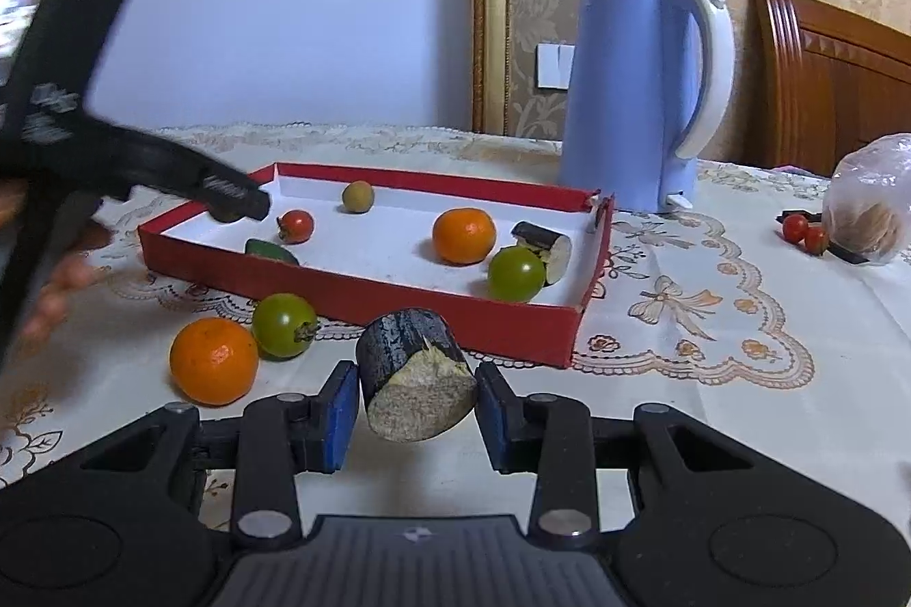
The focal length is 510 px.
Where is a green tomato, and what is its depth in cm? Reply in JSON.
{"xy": [283, 326], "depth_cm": 25.0}
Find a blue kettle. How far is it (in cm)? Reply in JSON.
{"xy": [644, 90], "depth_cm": 42.1}
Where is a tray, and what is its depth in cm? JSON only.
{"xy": [491, 326], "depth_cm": 25.3}
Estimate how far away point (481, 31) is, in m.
0.926
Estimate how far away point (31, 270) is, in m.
0.155
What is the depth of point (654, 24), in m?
0.397
